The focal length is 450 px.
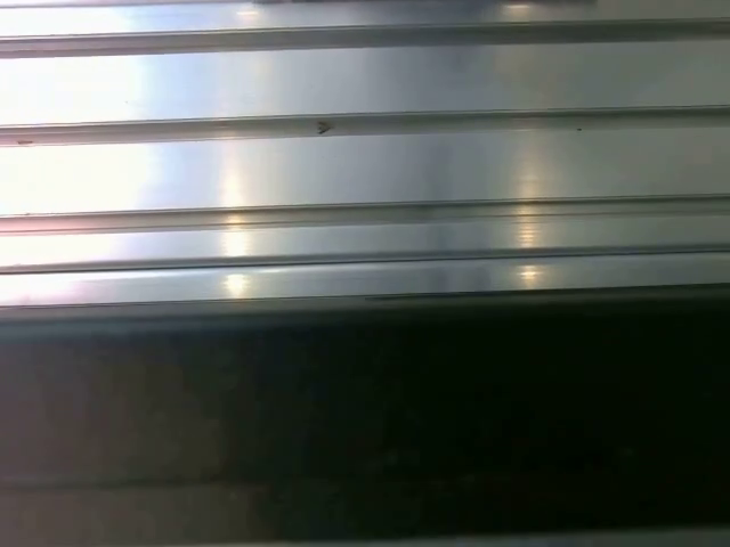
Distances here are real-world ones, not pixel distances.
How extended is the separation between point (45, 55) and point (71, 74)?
0.015 meters

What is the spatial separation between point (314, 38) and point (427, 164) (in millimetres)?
76

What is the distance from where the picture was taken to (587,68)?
0.662ft

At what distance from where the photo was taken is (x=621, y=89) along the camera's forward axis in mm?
201

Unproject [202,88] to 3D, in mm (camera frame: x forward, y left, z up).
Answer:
(200, 71, 85)

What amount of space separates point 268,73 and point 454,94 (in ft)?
0.274

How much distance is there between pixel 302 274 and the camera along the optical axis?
20.3 centimetres

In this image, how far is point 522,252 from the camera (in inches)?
8.04

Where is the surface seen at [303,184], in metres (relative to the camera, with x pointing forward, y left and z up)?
(0.202, 0.026, 0.042)

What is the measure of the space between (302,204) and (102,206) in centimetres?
8.9

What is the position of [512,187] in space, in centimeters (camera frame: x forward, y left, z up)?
(20.2, -6.7, 4.1)

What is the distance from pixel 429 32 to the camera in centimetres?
20.2

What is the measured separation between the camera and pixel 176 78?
0.200m

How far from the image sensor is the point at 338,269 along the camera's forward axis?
0.668 feet

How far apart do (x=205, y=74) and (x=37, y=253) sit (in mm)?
110

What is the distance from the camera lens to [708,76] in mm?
201

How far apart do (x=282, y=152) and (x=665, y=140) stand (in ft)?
0.567

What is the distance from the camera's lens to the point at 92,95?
0.199 m
